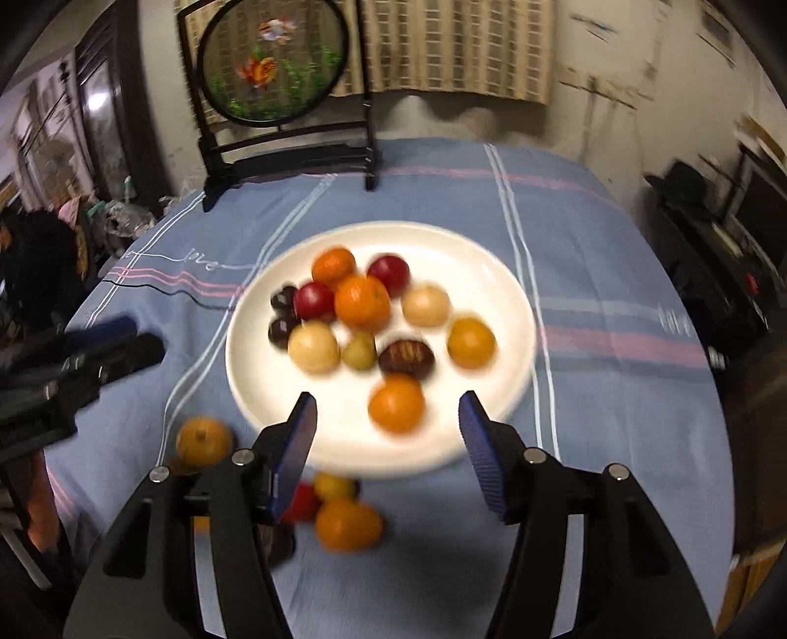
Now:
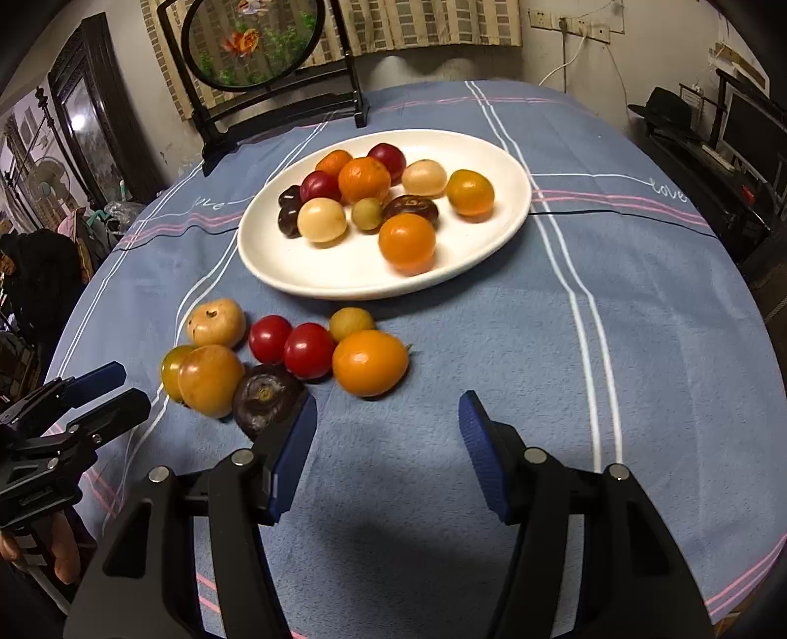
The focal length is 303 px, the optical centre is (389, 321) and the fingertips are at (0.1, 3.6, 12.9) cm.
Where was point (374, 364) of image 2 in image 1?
[353, 538]
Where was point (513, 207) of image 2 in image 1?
[512, 365]
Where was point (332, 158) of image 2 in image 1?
[333, 259]
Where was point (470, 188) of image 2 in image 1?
[473, 346]
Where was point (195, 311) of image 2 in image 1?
[183, 424]
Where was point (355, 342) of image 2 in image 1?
[338, 511]
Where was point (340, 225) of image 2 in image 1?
[331, 359]
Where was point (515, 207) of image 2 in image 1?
[514, 365]
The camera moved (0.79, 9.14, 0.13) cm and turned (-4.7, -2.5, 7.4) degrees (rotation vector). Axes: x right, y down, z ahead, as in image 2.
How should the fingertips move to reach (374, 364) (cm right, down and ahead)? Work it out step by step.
In image 1: (353, 538)
Lens distortion: too large to triangulate
Depth ≈ 14.6 cm
Right of the camera = (x − centre x) × depth / focal length = (374 − 389) × 14.6 / 303 = -0.7 cm
Down from the camera = (y − centre y) × depth / focal length = (364 − 321) × 14.6 / 303 = 2.1 cm
Offset = (right, down, depth) − fingertips = (-0.7, 2.1, 14.6) − (0.1, 3.6, 12.9) = (-0.8, -1.5, 1.7) cm
Between the fingers? no
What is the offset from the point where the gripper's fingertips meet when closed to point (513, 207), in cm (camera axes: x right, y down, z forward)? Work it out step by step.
In image 1: (512, 365)
Lens distortion: too large to triangulate
Depth ≈ 20.8 cm
Right of the camera ≈ 9.5 cm
Down from the camera ≈ -8.8 cm
Offset = (right, down, depth) − fingertips = (9.5, -8.8, 20.8) − (0.1, 3.6, 12.9) = (9.4, -12.4, 7.9) cm
Between the fingers? no
